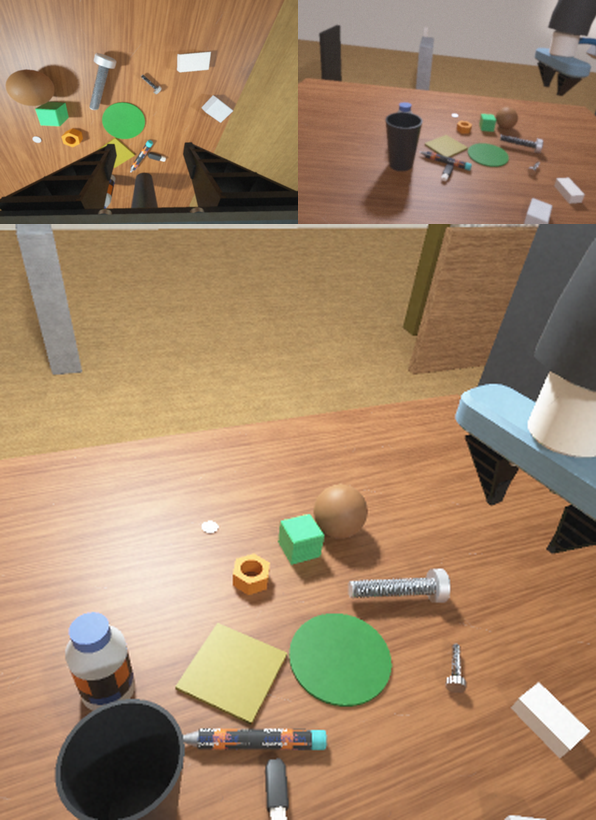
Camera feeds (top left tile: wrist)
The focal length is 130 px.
fingertips to the bolt located at (152, 84) along approach axis:
7.4in
the coaster located at (123, 120) side relative to gripper (left/right):
left
fingers closest to the marker or the block located at (193, 61):
the block
the ball alignment move from the tool axis:
left: 7.8in, up: 0.3in
the coaster located at (123, 120) forward separation from the jaw tips along the approach axis:
7.6in
